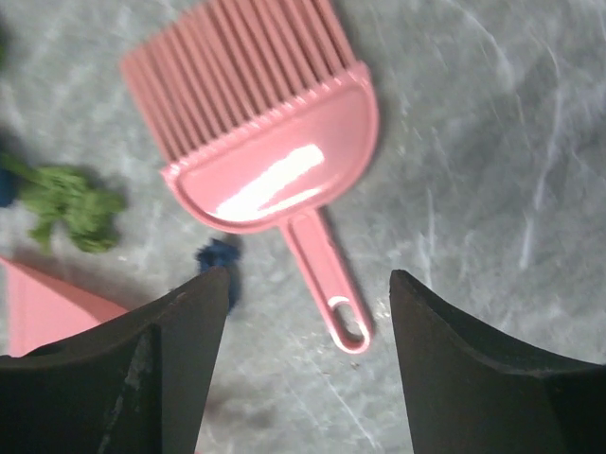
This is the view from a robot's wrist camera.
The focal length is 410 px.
Input: Which side of the frame should the arm head for if it wants to touch the pink dustpan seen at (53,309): right or left?
Output: left
Input: Which vertical line of a 3x3 composition grid lies closer to the pink dustpan: right or left?
Output: left
